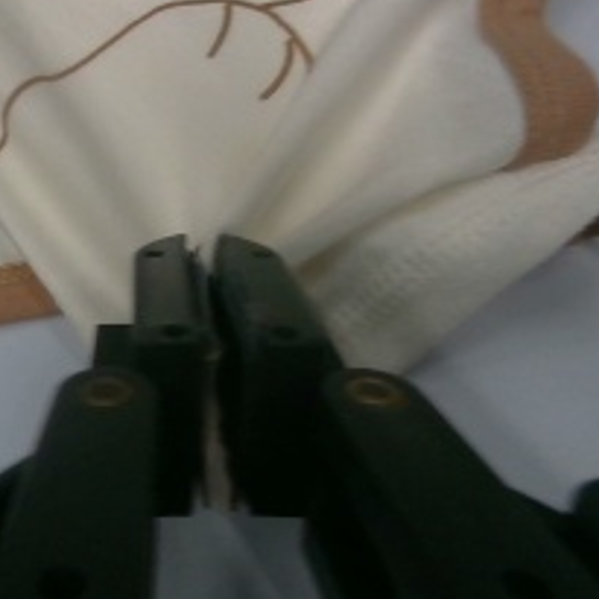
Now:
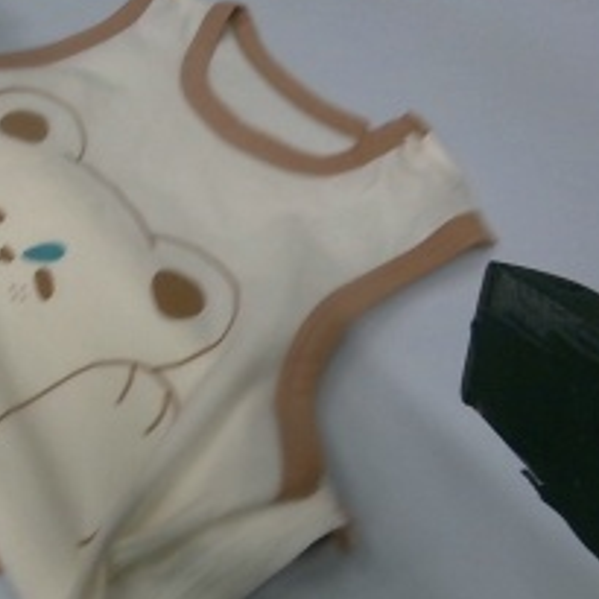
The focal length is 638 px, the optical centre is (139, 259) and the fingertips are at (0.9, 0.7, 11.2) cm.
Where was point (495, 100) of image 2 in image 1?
out of view
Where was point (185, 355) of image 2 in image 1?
out of view
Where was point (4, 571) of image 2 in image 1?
[53, 306]
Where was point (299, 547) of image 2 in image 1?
[578, 223]
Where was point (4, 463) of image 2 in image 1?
[42, 155]
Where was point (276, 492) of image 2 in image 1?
[514, 150]
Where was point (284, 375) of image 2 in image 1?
out of view
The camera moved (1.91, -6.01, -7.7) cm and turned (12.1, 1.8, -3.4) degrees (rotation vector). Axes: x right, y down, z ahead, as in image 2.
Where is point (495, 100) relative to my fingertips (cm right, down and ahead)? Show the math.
Same point in image 1: out of view, so can't triangulate
Depth ≈ 28.9 cm
Right of the camera ≈ 16.3 cm
Down from the camera ≈ -7.2 cm
Offset = (right, down, depth) − fingertips = (16.3, -7.2, 28.9) − (0.9, 0.7, 11.2) = (15.4, -7.9, 17.7) cm
Between the fingers? no
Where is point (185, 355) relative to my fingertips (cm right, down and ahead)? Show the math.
Same point in image 1: out of view, so can't triangulate
Depth ≈ 22.0 cm
Right of the camera = (x − centre x) × depth ÷ focal length = (185 − 139) × 22.0 ÷ 638 = 1.6 cm
Down from the camera = (y − centre y) × depth ÷ focal length = (355 − 259) × 22.0 ÷ 638 = 3.3 cm
Offset = (right, down, depth) − fingertips = (1.6, 3.3, 22.0) − (0.9, 0.7, 11.2) = (0.7, 2.6, 10.8) cm
Between the fingers? no
